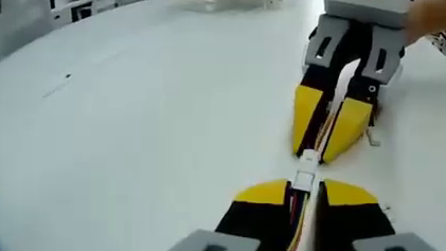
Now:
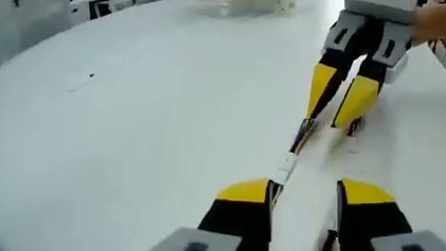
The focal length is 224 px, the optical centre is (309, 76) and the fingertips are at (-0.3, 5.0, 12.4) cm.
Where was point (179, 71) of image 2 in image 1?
[164, 67]
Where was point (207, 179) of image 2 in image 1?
[203, 178]
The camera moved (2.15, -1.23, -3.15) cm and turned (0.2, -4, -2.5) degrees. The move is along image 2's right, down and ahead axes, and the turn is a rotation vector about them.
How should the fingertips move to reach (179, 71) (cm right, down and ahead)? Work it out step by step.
In image 1: (164, 67)
Lens distortion: too large to triangulate
Depth ≈ 29.6 cm
Right of the camera ≈ -19.5 cm
Down from the camera ≈ -0.8 cm
From the fingertips = (right, down, depth) − fingertips = (-19.5, -0.8, 29.6) − (-0.3, 5.0, 12.4) = (-19.2, -5.8, 17.2) cm
Between the fingers? no
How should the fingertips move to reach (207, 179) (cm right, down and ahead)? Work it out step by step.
In image 1: (203, 178)
Lens distortion: too large to triangulate
Depth ≈ 14.8 cm
Right of the camera ≈ -8.0 cm
Down from the camera ≈ 8.0 cm
From the fingertips = (right, down, depth) − fingertips = (-8.0, 8.0, 14.8) − (-0.3, 5.0, 12.4) = (-7.7, 3.0, 2.4) cm
Between the fingers? no
